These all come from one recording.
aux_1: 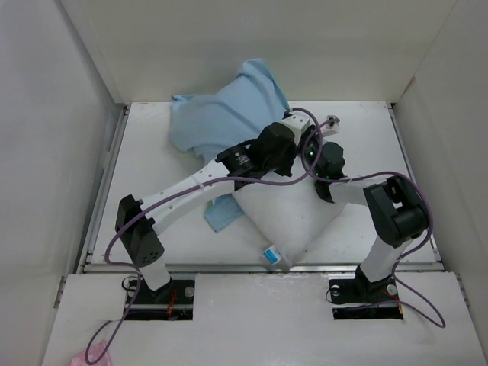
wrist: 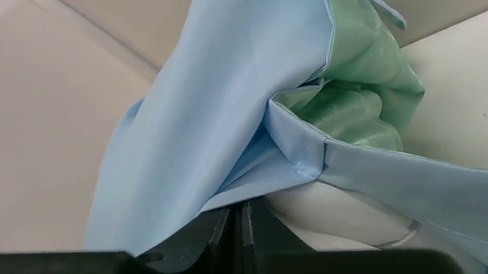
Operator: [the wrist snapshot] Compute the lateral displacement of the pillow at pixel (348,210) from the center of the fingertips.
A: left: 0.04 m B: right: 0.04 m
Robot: B: right: 0.04 m
